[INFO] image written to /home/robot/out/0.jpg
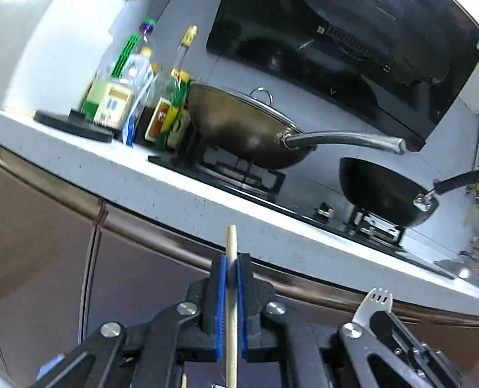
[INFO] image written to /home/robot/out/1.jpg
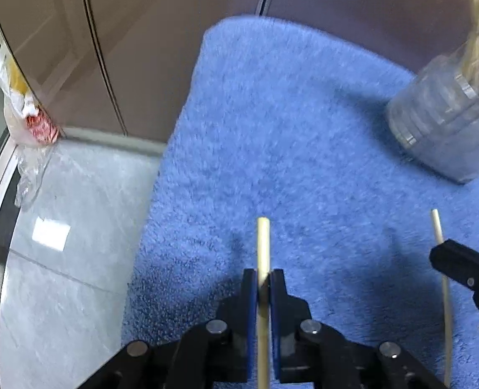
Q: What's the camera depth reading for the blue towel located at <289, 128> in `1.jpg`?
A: 0.192 m
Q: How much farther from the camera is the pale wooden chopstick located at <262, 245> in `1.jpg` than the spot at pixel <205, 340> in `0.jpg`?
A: 0.055 m
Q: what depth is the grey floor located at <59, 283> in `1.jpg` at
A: 0.510 m
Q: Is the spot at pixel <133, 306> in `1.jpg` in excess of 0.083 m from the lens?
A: yes
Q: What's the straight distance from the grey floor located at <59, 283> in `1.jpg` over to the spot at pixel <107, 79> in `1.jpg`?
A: 0.495 m
